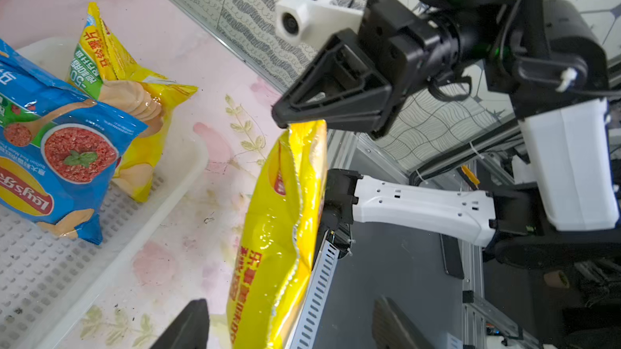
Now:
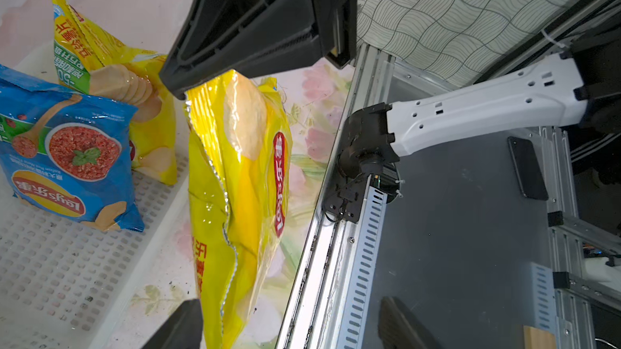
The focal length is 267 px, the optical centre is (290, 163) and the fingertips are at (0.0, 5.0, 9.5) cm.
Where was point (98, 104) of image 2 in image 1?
[112, 114]
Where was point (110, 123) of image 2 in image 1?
[118, 134]
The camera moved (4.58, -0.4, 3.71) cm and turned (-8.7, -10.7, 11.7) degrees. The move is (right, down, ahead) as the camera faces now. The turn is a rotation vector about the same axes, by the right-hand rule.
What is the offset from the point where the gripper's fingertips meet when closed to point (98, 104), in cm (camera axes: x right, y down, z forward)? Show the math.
In image 1: (112, 114)
Lens distortion: small
With the camera's turn undone = (112, 114) rotated by (8.7, 10.7, -11.7) degrees = (163, 108)
Shift in x = 163 − 98 = 65 px
Pixels from centre = 163 − 290 = -127 px
Depth = (focal length × move right − pixels from centre × move ahead) / shift = (267 × 4.58 − (-127) × 3.71) / 65 = (1222.86 − (-471.17)) / 65 = 1694.03 / 65 = 26.1 cm
Right of the camera ≈ -18.8 cm
Down from the camera ≈ -5.4 cm
Offset = (right, down, depth) − fingertips = (-18.8, -5.4, 26.1) − (0.0, 5.0, 9.5) = (-18.8, -10.4, 16.6) cm
Between the fingers? no
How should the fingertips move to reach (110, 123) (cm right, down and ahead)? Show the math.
In image 1: (118, 134)
Lens distortion: small
With the camera's turn undone = (118, 134) rotated by (8.7, 10.7, -11.7) degrees = (173, 125)
Shift in x = 173 − 110 = 63 px
Pixels from centre = 173 − 290 = -117 px
Depth = (focal length × move right − pixels from centre × move ahead) / shift = (267 × 4.58 − (-117) × 3.71) / 63 = (1222.86 − (-434.07)) / 63 = 1656.93 / 63 = 26.3 cm
Right of the camera ≈ -17.8 cm
Down from the camera ≈ -3.6 cm
Offset = (right, down, depth) − fingertips = (-17.8, -3.6, 26.3) − (0.0, 5.0, 9.5) = (-17.8, -8.6, 16.8) cm
Between the fingers? no
